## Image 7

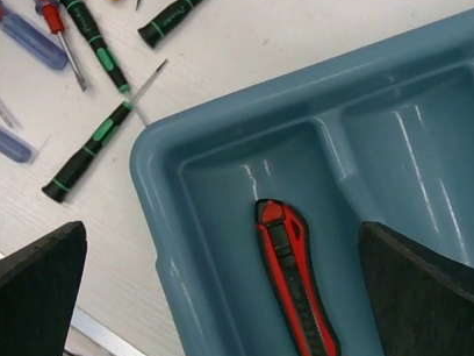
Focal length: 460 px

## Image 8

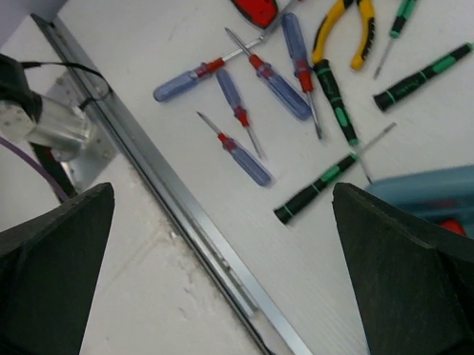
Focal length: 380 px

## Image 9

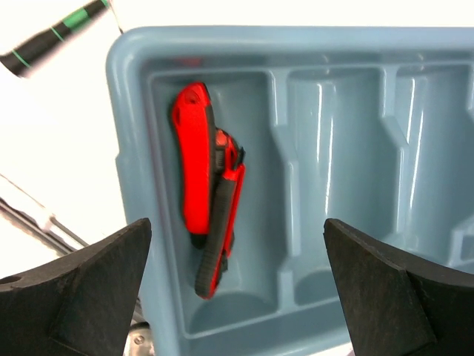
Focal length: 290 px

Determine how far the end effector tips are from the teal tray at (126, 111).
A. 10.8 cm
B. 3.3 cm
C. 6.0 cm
A.

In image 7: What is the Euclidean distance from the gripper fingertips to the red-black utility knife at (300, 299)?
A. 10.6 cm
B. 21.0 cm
B.

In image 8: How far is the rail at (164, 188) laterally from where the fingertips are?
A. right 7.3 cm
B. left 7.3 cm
B.

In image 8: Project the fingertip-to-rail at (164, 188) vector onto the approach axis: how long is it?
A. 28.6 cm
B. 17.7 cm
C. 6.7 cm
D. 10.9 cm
B.

